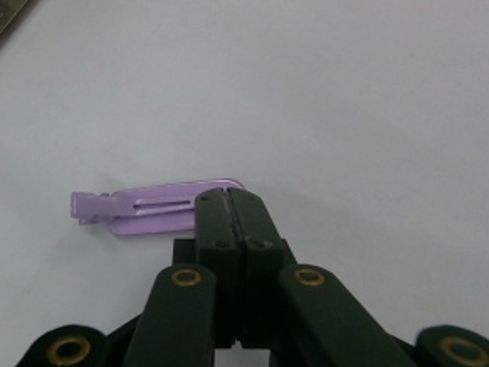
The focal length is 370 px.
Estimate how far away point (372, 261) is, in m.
0.105
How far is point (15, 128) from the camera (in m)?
0.133
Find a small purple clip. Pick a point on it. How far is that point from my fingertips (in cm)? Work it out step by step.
Where the fingertips would meet: at (224, 221), depth ≈ 11.2 cm
Small purple clip: at (150, 209), depth ≈ 11.5 cm
Forward = object depth − fingertip depth = 11.5 − 11.2 = 0.3 cm
Right of the fingertips ≈ -2.3 cm
Down from the fingertips ≈ -0.4 cm
Distance = √(forward² + right² + down²) = √(0.3² + (-2.3)² + (-0.4)²) = 2.4 cm
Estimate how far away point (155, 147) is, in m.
0.123
